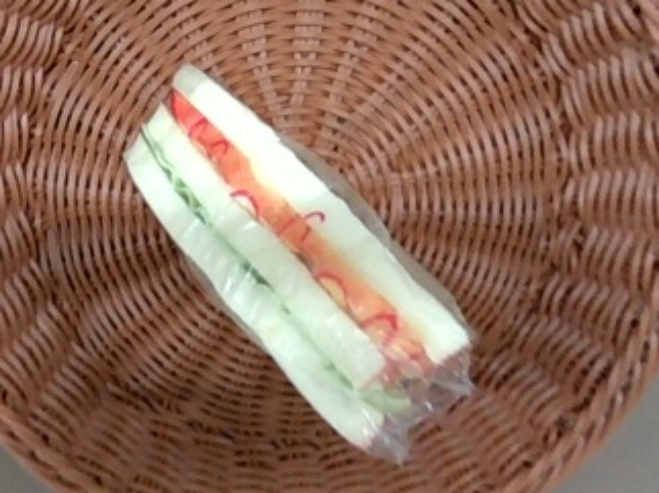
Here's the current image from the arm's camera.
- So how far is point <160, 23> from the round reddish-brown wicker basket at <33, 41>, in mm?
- 48 millimeters
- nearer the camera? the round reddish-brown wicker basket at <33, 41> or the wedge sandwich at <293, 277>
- The wedge sandwich
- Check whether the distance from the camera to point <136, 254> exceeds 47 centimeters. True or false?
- False
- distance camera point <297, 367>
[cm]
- 23.4 centimeters
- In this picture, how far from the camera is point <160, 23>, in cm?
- 30.9 centimeters
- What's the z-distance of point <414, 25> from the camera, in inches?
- 12.4 inches
